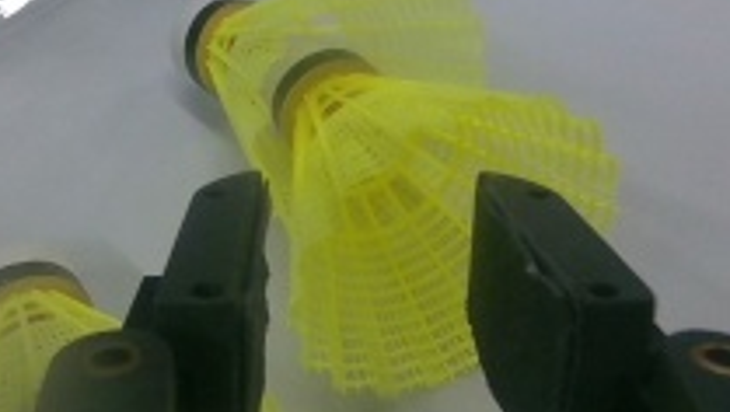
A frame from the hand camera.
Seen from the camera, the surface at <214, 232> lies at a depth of 9 centimetres.
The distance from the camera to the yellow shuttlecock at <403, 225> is 17 centimetres.
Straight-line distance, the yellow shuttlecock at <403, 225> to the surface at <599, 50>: 8 centimetres.
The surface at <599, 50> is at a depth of 20 centimetres.
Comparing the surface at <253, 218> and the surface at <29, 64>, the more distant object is the surface at <29, 64>.
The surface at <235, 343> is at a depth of 8 centimetres.
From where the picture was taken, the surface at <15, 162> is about 20 centimetres away.
